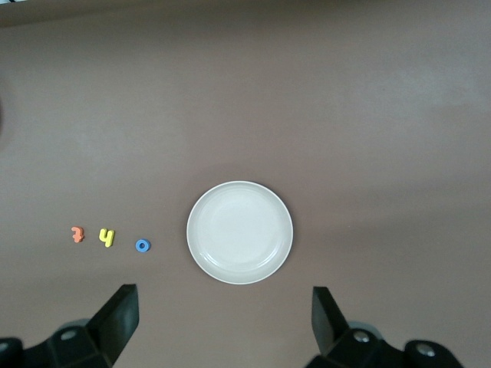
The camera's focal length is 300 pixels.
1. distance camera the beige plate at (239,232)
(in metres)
approximately 0.576 m
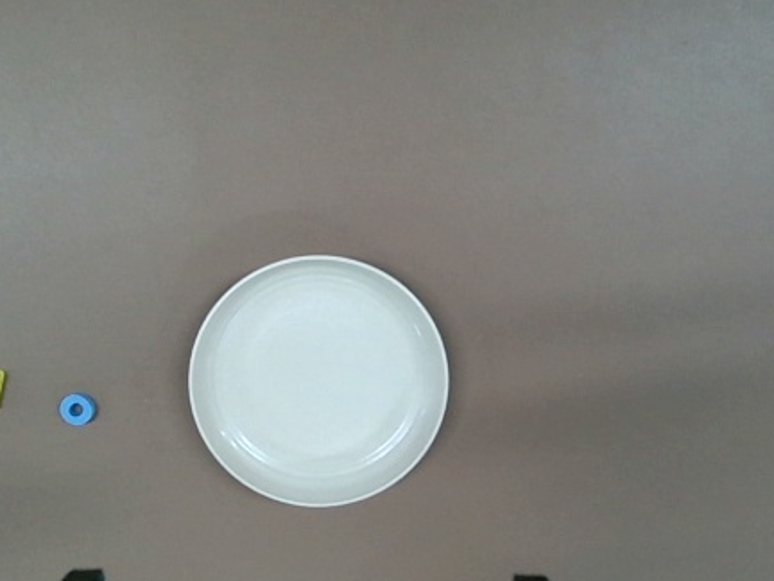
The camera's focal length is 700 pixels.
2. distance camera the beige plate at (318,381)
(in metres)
approximately 0.552 m
